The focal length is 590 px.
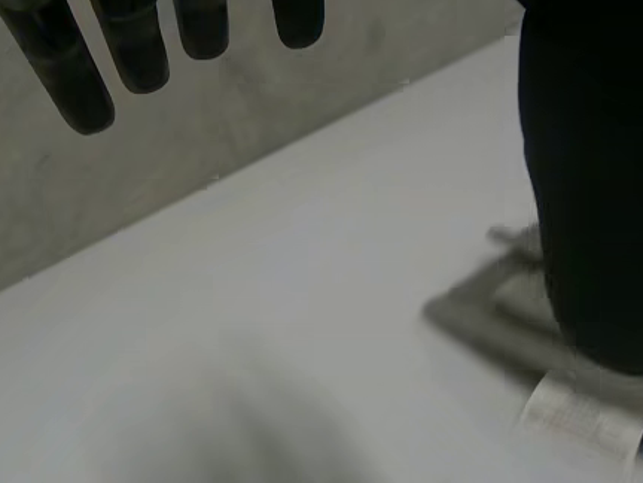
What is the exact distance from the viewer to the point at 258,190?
0.63 meters

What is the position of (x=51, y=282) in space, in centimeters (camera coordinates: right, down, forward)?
(-27.2, 4.1, 58.3)

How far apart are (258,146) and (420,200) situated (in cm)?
26.8

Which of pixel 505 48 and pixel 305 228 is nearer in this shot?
pixel 305 228

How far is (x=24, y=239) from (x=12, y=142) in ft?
0.33

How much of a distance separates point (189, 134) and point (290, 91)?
0.446ft

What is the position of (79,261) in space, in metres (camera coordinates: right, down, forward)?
(-0.253, 0.021, 0.607)

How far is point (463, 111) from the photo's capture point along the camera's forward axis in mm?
657

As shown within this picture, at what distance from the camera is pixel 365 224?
1.650 feet

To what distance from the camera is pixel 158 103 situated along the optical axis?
25.15 inches

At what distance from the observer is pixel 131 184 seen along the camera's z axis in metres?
0.65

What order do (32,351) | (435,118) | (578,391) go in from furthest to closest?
(435,118) → (32,351) → (578,391)

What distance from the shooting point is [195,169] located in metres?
0.68

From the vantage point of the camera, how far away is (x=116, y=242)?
62.1 cm

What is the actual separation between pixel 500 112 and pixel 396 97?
0.551ft

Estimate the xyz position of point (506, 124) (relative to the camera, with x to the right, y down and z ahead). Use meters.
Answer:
(0.187, -0.118, 0.595)

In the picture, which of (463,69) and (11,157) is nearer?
(11,157)

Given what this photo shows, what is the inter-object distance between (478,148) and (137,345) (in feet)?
1.17

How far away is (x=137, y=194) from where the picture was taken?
0.65m

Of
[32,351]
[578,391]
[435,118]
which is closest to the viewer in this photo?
[578,391]

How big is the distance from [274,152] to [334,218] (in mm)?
216

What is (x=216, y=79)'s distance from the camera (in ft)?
2.18

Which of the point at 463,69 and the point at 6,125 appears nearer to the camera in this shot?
the point at 6,125
